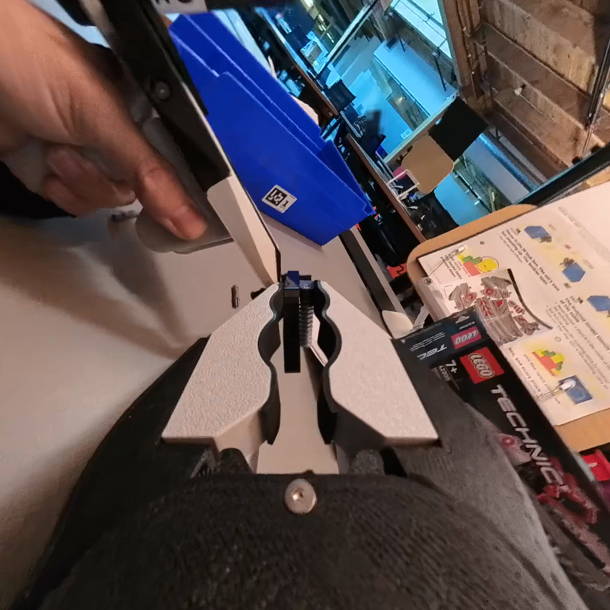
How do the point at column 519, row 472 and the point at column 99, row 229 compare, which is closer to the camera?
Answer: The point at column 99, row 229
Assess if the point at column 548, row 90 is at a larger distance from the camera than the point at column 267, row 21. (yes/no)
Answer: Yes
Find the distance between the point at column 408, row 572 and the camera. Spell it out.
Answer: Forty-one millimetres
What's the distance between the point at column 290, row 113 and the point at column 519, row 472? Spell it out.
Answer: Five hundred seventy-seven millimetres
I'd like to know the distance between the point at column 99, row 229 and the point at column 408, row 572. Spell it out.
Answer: Two hundred twenty-eight millimetres
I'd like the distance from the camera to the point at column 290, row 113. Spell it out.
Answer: Four hundred sixty-six millimetres
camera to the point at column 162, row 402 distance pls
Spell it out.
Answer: Seventy millimetres
